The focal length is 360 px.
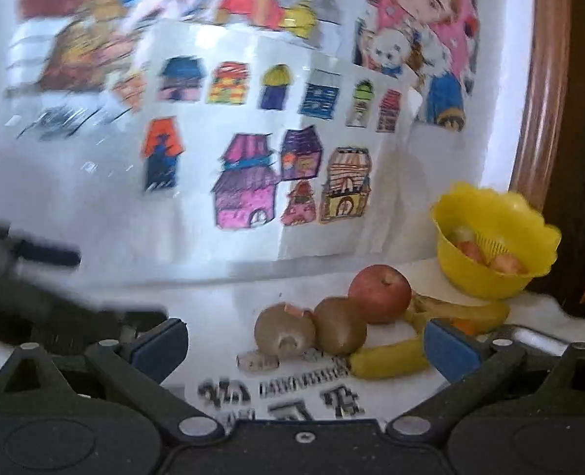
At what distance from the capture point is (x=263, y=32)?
35.7 centimetres

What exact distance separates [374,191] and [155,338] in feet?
1.453

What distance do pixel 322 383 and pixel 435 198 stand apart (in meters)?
0.395

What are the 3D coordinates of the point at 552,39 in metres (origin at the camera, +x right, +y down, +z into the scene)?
(0.444, -0.343, 0.439)

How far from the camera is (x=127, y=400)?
6.3 centimetres

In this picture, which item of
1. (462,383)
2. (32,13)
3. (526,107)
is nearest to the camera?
(462,383)

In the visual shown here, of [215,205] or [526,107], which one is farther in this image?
[526,107]

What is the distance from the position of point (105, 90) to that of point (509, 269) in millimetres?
567

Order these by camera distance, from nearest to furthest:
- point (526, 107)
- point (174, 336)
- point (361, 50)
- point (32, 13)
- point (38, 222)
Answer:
point (174, 336) → point (32, 13) → point (38, 222) → point (361, 50) → point (526, 107)

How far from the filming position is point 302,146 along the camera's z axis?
425mm

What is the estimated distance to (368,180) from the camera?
0.495m

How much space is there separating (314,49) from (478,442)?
1.399ft

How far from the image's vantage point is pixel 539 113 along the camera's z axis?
49.1cm

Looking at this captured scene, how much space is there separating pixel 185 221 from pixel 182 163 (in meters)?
0.065

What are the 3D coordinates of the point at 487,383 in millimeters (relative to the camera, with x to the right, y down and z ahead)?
(42, 32, 66)

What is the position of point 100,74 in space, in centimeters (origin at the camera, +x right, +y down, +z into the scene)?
(-19.1, -16.1, 29.9)

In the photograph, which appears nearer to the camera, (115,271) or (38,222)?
(38,222)

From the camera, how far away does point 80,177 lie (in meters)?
0.328

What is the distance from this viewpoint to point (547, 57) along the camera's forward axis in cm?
45.6

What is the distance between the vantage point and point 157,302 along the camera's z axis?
38.0cm

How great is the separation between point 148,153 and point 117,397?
0.332m

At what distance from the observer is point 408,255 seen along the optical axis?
58.3 centimetres

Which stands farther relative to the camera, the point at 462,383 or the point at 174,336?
the point at 174,336
